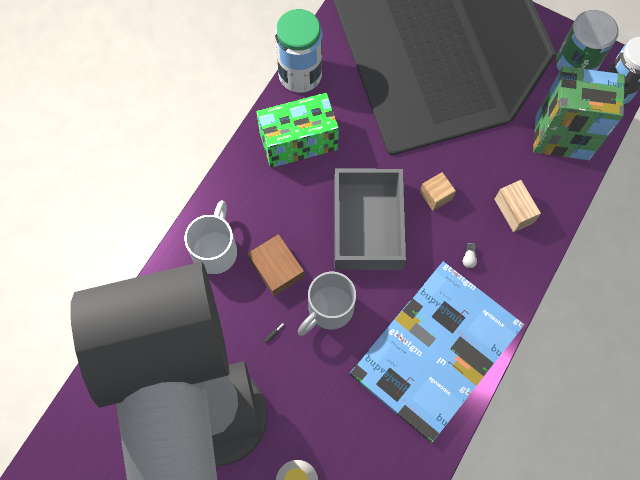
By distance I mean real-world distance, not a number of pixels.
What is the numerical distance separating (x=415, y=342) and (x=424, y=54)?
0.513 metres

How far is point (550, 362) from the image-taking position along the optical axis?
219.5 centimetres

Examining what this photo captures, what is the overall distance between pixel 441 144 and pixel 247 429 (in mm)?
587

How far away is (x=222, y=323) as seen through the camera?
1265 mm

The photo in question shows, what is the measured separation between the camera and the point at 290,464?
1.076 m

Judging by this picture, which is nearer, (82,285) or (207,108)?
(82,285)

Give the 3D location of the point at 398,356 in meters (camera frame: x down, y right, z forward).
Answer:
(0.178, 0.120, 1.232)

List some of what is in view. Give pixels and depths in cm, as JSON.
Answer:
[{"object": "book", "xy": [436, 351], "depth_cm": 123.5}, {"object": "box", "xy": [579, 113], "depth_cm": 121.9}]

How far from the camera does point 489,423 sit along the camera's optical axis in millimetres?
2142

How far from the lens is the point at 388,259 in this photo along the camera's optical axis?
1244mm

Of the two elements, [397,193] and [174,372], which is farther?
[397,193]

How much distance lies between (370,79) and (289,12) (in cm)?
19.6

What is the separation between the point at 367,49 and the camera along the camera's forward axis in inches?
55.61

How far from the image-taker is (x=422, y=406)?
1208 mm

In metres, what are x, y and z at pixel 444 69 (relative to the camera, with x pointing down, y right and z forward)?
(-0.296, 0.216, 1.400)

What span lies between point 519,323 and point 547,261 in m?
0.122

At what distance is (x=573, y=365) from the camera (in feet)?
7.195

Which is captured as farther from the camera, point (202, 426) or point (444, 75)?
point (444, 75)
